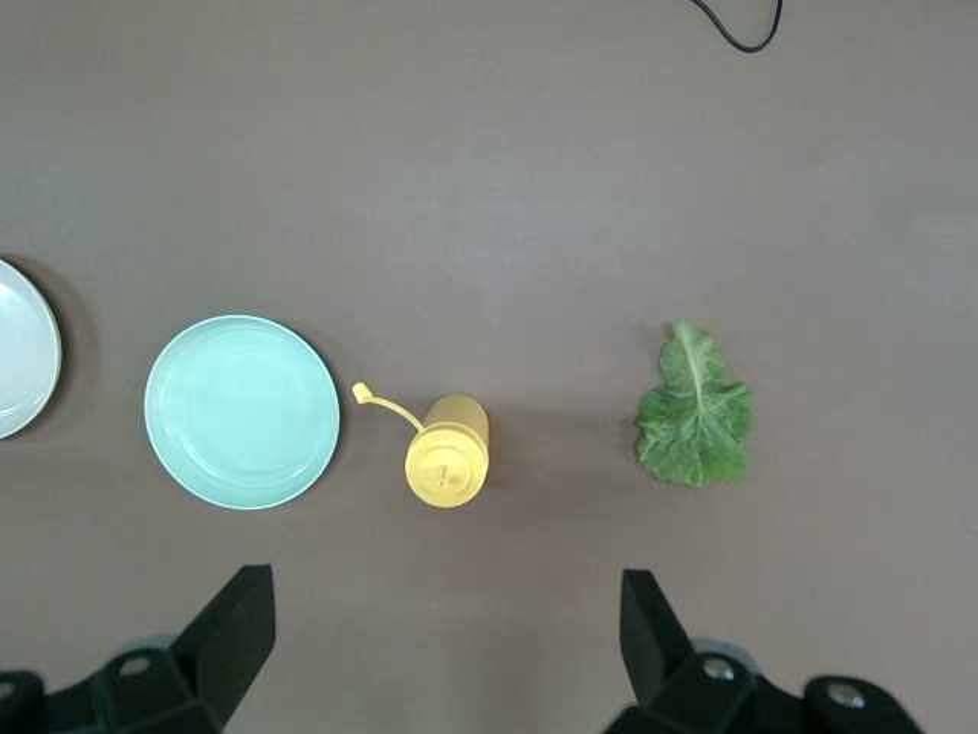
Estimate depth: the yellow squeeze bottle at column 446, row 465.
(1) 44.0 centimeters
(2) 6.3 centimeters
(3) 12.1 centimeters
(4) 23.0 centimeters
1
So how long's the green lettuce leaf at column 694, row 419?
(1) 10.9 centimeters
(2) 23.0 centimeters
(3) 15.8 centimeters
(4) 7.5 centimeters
3
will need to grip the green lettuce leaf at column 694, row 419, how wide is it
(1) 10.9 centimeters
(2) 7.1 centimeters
1
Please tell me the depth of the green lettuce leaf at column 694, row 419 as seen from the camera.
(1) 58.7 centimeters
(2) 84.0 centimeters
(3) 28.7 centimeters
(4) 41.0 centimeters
1
